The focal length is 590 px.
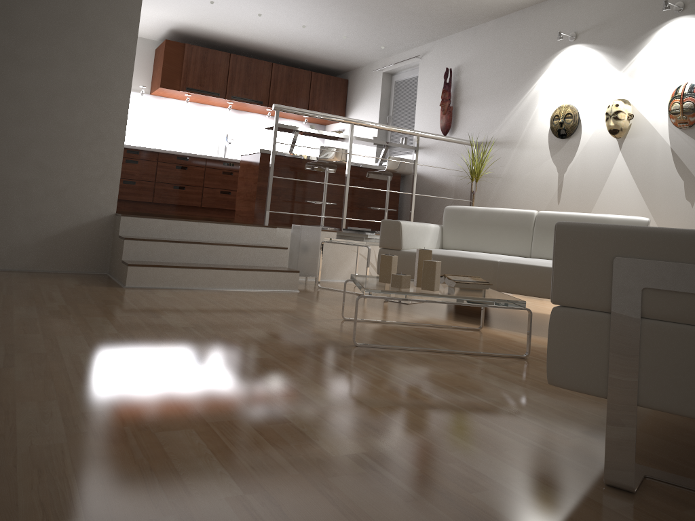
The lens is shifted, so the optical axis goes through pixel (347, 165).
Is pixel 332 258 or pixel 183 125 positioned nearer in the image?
pixel 332 258

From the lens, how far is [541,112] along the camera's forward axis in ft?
18.2

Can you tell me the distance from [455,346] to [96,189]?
2941 millimetres

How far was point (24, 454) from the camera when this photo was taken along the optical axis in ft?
3.98

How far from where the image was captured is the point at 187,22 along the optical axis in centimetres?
727

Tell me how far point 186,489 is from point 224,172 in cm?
697

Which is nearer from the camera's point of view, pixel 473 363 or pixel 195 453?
pixel 195 453

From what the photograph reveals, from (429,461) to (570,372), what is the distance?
1.27 ft

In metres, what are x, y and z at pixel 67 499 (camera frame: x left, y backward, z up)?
(0.49, -1.05, -0.59)

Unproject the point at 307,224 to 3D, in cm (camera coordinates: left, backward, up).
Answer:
(45, -664, -66)

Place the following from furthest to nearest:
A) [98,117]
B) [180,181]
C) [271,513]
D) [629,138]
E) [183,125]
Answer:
[183,125]
[180,181]
[629,138]
[98,117]
[271,513]

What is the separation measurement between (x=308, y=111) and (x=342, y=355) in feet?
10.4

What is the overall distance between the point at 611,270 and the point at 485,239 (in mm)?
3076

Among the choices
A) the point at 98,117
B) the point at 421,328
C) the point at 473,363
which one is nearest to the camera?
the point at 473,363

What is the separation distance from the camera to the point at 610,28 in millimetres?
5006

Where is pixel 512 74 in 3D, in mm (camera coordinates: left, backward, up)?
(-1648, -5951, 913)

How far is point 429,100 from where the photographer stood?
7100 millimetres

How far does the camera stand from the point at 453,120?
667 centimetres

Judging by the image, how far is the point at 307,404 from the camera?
5.60 ft

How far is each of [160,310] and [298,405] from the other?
159cm

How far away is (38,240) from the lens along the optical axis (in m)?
4.19

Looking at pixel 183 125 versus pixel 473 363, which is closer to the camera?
pixel 473 363

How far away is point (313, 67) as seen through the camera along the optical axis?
8912 millimetres
